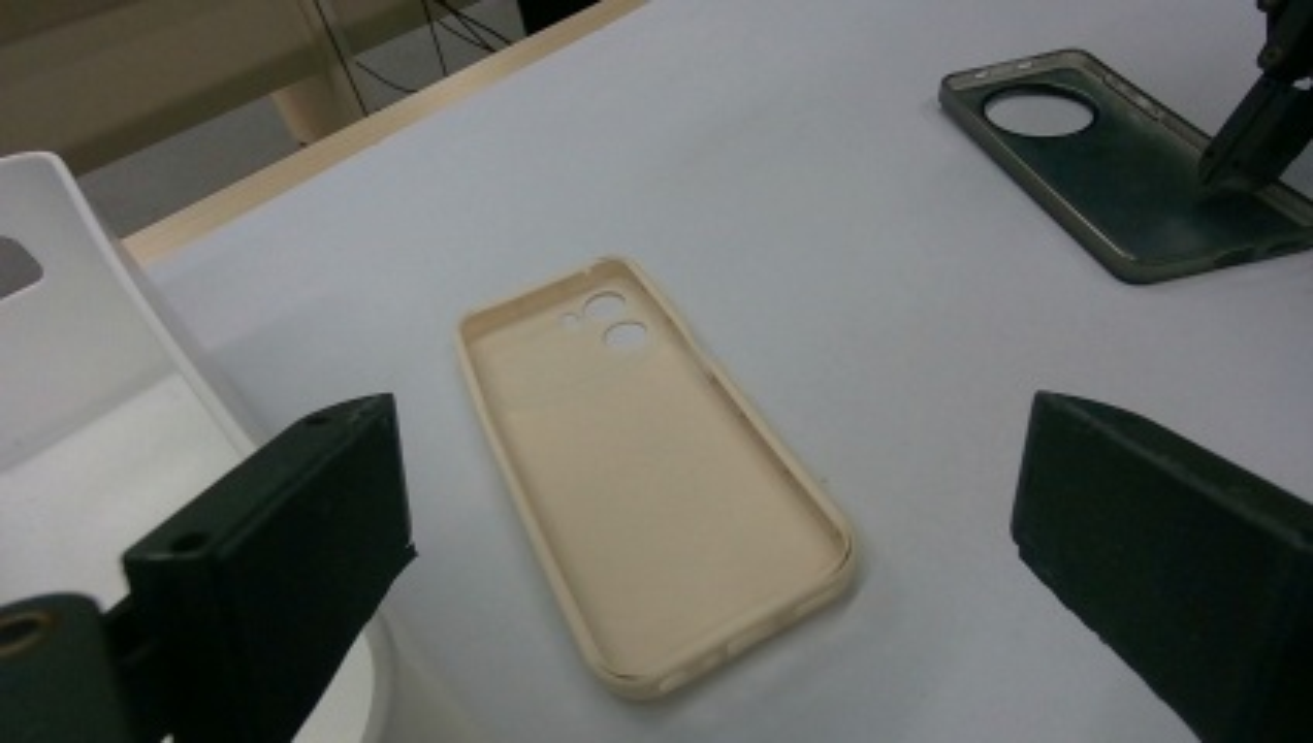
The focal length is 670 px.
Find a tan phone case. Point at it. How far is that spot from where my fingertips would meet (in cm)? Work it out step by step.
Where the fingertips would meet: pixel (713, 417), depth ≈ 11.4 cm
Tan phone case: pixel (651, 465), depth ≈ 22.4 cm
Forward = object depth - fingertip depth = 22.4 - 11.4 = 11.0 cm
Right of the fingertips ≈ -1.1 cm
Down from the fingertips ≈ 2.3 cm
Distance = sqrt(forward^2 + right^2 + down^2) = sqrt(11.0^2 + (-1.1)^2 + 2.3^2) = 11.3 cm
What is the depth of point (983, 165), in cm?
32.5
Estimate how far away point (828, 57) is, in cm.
42.7
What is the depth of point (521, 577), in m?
0.202
